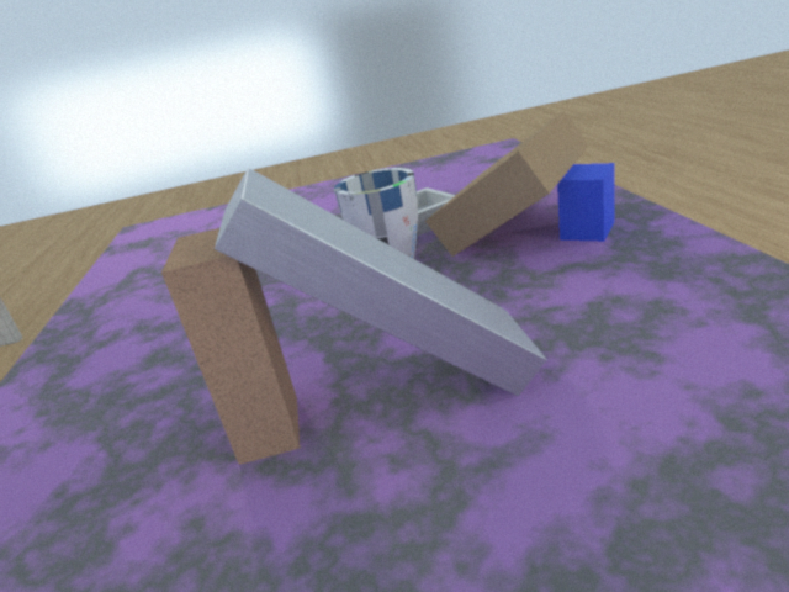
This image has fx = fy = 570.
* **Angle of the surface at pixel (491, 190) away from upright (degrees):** 0
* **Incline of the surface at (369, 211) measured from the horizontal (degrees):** 87
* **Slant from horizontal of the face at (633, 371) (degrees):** 0
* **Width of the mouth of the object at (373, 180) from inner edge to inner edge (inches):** 2
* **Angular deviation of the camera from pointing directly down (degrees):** 64
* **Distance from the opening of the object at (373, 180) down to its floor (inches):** 3
